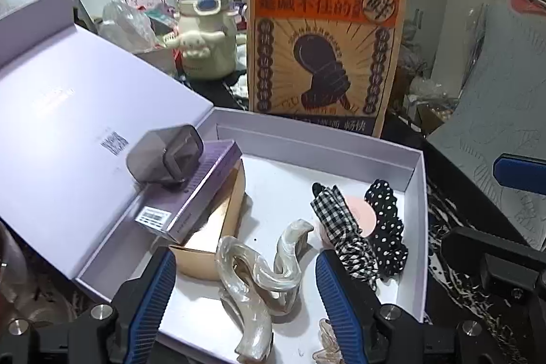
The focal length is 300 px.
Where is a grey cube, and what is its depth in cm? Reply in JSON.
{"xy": [166, 154], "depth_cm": 19.6}
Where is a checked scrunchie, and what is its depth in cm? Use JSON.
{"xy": [341, 232], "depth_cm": 20.4}
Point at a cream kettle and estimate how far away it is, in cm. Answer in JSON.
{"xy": [203, 27], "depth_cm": 40.2}
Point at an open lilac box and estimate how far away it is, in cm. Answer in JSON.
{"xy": [413, 236], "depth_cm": 21.4}
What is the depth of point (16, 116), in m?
0.208
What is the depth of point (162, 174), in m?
0.207
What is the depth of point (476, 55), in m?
1.080
